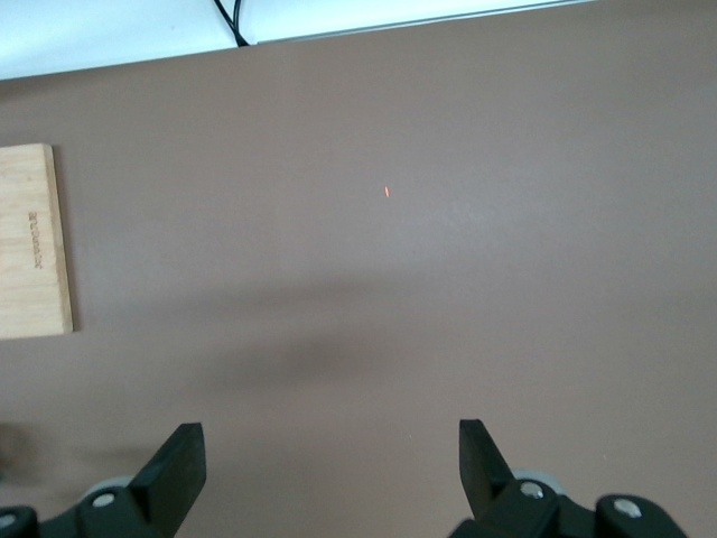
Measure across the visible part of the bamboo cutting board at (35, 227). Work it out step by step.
Actual size ≈ 24.0 cm
Opposite edges: (35, 145), (35, 335)
Apparent size = 335 - 145 = 190 px
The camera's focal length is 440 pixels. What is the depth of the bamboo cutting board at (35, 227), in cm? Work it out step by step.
Depth = focal length · actual size / apparent size = 440 · 24.0 / 190 = 55.6 cm
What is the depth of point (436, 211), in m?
0.523
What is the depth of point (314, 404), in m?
0.545
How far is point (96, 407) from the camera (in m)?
0.564
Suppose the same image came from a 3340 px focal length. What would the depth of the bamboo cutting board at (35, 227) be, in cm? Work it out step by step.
Depth = focal length · actual size / apparent size = 3340 · 24.0 / 190 = 421.9 cm
